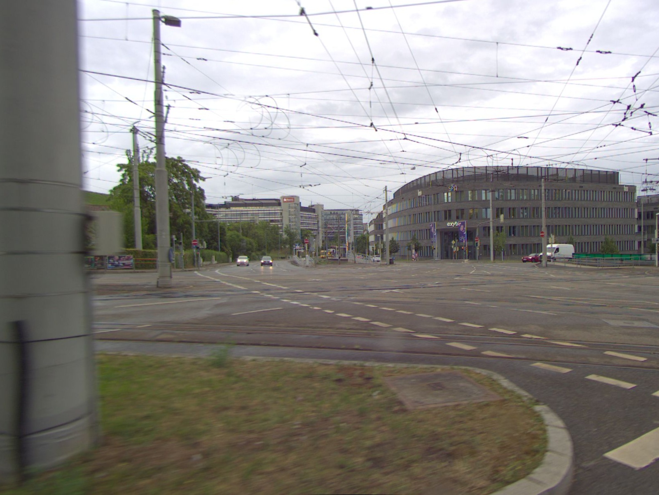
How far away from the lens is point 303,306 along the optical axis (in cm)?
1046

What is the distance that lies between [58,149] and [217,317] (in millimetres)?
6622

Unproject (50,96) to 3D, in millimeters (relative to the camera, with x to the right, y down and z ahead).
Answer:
(-1702, -884, 2612)

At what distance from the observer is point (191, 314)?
9165mm

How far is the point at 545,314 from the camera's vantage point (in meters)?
9.08

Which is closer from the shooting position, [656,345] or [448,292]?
[656,345]

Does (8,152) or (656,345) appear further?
(656,345)

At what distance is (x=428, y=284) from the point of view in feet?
55.1

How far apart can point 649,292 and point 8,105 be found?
1762 centimetres

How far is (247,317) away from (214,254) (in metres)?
67.9

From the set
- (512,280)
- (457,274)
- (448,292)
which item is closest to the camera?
(448,292)

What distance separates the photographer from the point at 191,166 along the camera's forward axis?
62773 mm

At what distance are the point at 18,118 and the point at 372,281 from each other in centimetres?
1699

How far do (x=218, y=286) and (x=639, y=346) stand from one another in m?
13.5

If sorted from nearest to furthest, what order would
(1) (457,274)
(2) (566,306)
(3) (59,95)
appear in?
(3) (59,95), (2) (566,306), (1) (457,274)

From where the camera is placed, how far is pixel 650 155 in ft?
78.5

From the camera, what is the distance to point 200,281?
1837 centimetres

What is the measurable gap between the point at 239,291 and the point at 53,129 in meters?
11.9

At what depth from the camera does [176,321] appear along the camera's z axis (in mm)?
8417

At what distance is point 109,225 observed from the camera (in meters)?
2.76

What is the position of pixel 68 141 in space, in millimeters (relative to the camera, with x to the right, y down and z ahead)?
(-1701, -663, 2780)

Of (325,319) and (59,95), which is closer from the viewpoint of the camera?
(59,95)

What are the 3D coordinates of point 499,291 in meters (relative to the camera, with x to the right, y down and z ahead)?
(5.97, 1.49, 13.82)
